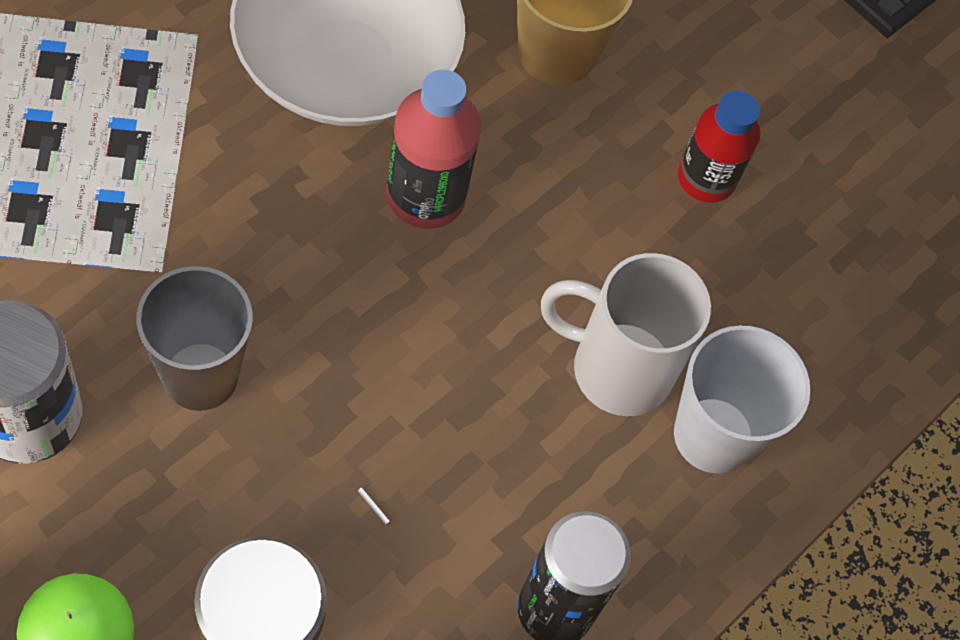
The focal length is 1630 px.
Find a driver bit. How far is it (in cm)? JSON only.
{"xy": [374, 506], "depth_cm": 112.2}
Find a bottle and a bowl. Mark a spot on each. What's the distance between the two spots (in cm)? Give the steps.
Bottle: pixel (433, 152), depth ≈ 113.0 cm
Bowl: pixel (345, 52), depth ≈ 127.9 cm
Offset across the image ≈ 11.9 cm
Depth offset = 127.9 - 113.0 = 14.9 cm
Distance = sqrt(offset across the image^2 + depth offset^2) = sqrt(11.9^2 + 14.9^2) = 19.1 cm
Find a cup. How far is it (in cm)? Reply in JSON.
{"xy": [196, 334], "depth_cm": 114.6}
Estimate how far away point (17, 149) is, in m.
1.213
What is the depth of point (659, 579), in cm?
112.6
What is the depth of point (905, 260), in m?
1.260
